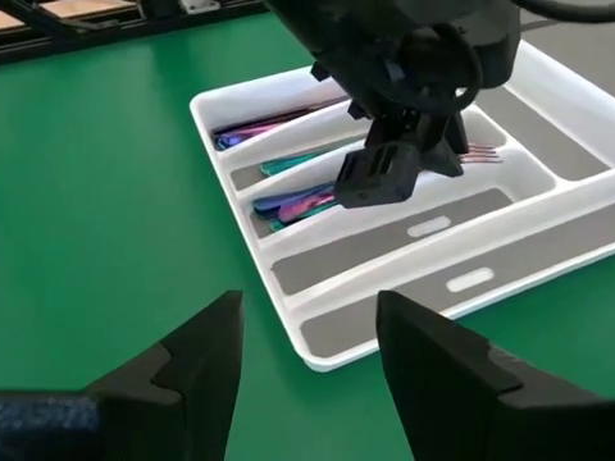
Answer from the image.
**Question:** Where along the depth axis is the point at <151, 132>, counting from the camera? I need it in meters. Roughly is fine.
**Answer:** The point at <151, 132> has a depth from the camera of 0.45 meters.

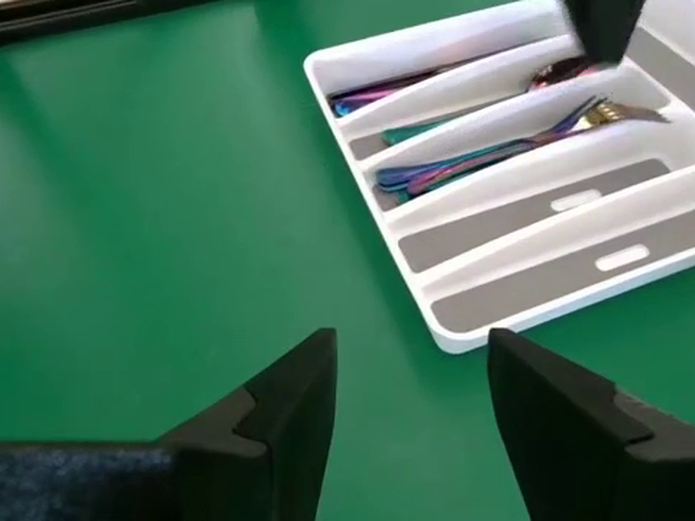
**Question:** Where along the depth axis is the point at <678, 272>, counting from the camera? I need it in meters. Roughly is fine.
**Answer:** The point at <678, 272> has a depth from the camera of 0.31 meters.

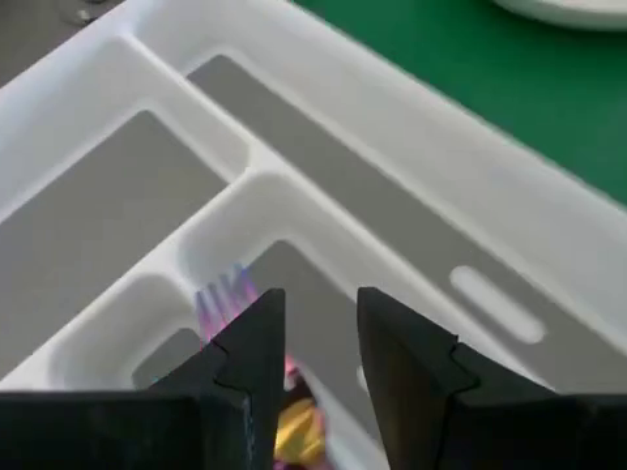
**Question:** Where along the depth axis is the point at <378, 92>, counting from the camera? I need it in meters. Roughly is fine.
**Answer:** The point at <378, 92> has a depth from the camera of 0.18 meters.

